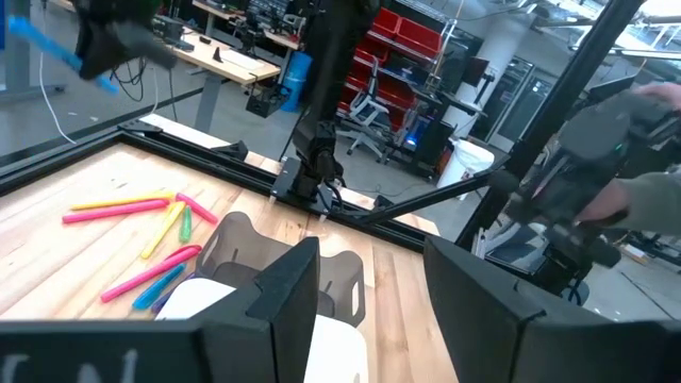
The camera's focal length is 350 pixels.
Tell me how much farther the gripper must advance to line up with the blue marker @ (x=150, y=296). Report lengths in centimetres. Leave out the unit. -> 23
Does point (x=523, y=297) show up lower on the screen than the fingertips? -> Yep.
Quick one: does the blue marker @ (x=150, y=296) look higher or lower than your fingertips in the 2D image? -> Lower.
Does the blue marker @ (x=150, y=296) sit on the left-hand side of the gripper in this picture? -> Yep.
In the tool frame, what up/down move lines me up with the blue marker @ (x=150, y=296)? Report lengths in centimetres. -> down by 19
